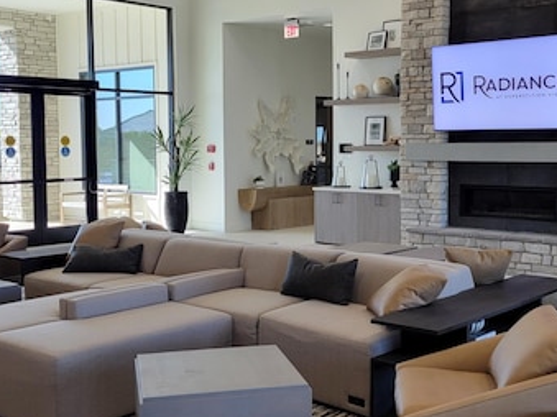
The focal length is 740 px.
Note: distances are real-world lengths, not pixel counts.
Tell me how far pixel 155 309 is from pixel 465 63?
4.83m

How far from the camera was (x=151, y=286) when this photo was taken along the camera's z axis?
474cm

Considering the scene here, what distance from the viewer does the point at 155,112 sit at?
1153cm

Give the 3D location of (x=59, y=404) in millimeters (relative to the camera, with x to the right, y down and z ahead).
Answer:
(-1040, 937, 3647)

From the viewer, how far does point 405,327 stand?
3.63m

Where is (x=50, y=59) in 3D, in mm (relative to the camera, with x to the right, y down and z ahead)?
(-3050, -1996, 10068)

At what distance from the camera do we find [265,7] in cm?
1078

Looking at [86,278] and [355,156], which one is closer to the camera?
[86,278]

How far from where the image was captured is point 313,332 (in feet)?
13.2

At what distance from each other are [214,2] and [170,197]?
3.14 meters

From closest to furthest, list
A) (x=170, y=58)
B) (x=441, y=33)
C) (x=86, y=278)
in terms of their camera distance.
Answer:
(x=86, y=278) → (x=441, y=33) → (x=170, y=58)

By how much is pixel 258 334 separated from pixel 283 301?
15.2 inches

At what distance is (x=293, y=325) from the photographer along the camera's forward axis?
4141 millimetres

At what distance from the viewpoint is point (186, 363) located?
327cm

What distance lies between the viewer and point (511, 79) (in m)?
7.53

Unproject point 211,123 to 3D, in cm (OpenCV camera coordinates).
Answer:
(-105, -133, 1162)

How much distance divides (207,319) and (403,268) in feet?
3.96

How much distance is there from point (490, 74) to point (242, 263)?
3863mm

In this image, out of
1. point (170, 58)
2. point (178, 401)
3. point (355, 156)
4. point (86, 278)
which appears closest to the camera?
point (178, 401)

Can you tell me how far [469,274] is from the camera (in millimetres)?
4434

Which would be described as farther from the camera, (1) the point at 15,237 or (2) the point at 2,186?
(2) the point at 2,186

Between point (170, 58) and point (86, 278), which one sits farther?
point (170, 58)

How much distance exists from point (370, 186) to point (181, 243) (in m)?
4.30
